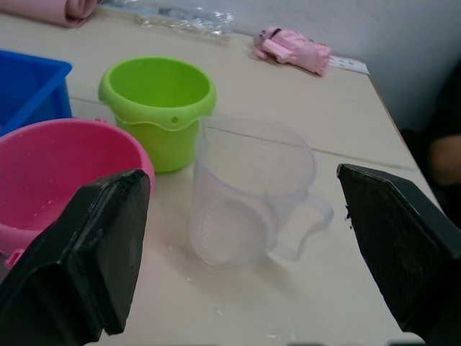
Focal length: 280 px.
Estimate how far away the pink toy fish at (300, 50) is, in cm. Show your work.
True size ~ 17.0 cm
Edges: (254, 37), (328, 59)
Size in the image = sqrt((328 - 254)**2 + (59 - 37)**2) = 77 px
Depth = focal length * true size / size in the image = 280 * 17.0 / 77 = 61.8 cm
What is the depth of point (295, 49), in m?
0.60
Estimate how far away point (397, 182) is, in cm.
7.2
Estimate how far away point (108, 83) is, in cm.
26.4
